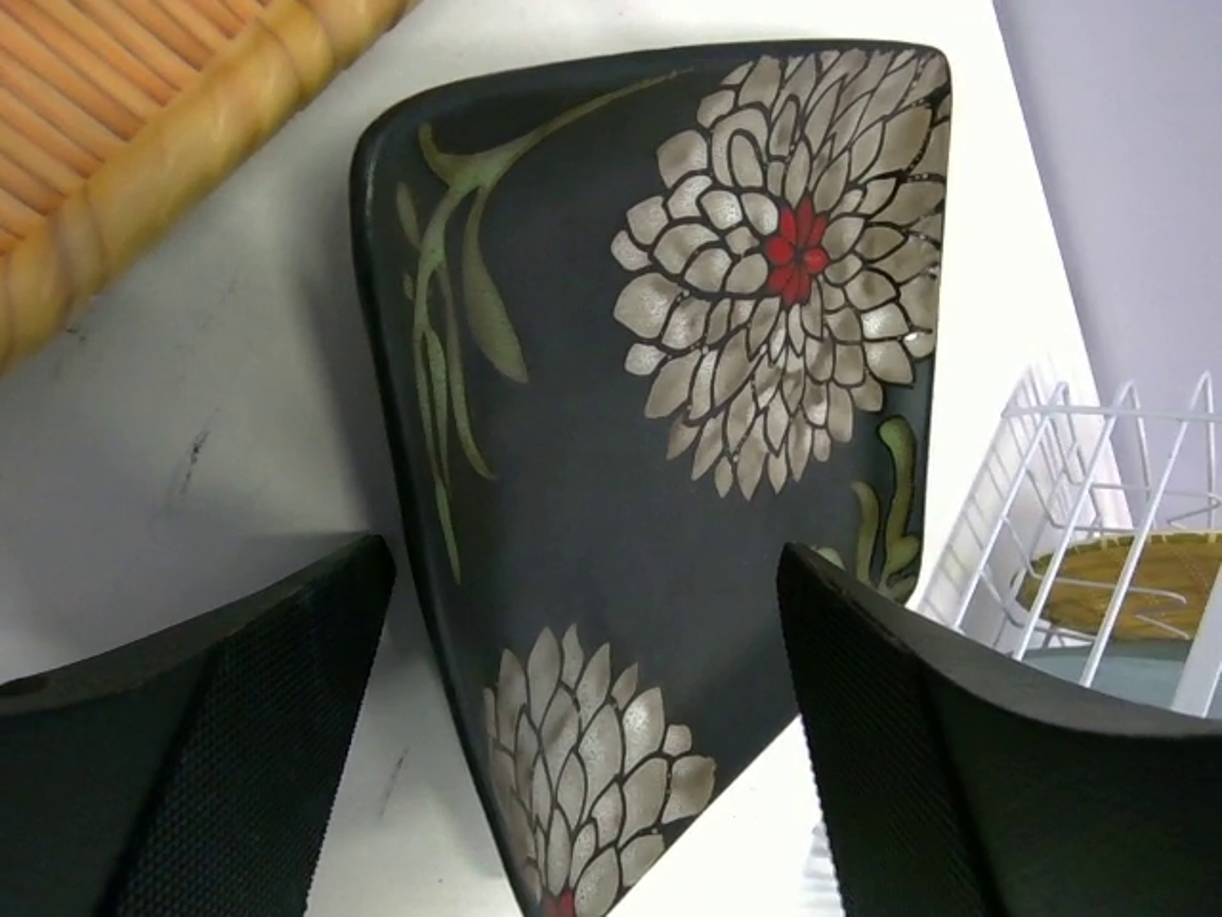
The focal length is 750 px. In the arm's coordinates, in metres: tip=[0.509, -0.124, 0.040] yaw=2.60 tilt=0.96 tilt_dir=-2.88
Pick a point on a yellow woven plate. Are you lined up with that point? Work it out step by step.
Yellow woven plate: pixel (134, 100)
Where the gripper would land, going straight down: (534, 534)
Offset right in the picture ≈ -0.068 m
Offset up in the picture ≈ 0.074 m
Picture right, in the arm's axes = (cos(yaw), sin(yaw)) = (cos(2.60), sin(2.60)) = (-0.857, 0.516)
Picture up, in the arm's axes = (-sin(yaw), cos(yaw)) = (-0.516, -0.857)
Move = offset right × picture right + offset up × picture up = -0.068 × (-0.857, 0.516) + 0.074 × (-0.516, -0.857) = (0.020, -0.099) m
Goal = tip + move = (0.509, -0.124) + (0.020, -0.099) = (0.529, -0.223) m
Distance to move = √(0.020² + (-0.099)²) = 0.101 m
Lined up (within 0.02 m)? 0.101 ≥ 0.02, so no
